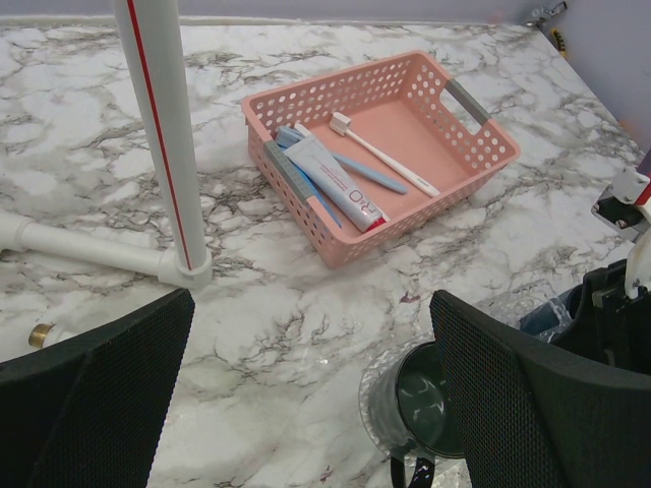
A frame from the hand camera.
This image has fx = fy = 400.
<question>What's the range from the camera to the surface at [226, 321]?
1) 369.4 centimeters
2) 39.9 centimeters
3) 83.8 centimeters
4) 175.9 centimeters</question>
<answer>2</answer>
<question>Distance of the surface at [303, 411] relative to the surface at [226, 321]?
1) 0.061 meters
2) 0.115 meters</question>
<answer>2</answer>
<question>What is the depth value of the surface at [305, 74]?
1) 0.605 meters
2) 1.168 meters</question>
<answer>1</answer>
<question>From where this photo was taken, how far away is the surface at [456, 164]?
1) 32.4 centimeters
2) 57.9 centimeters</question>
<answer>2</answer>
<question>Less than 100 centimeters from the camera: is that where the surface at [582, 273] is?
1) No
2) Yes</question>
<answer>2</answer>
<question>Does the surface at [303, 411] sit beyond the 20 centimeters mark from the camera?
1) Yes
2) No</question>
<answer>1</answer>
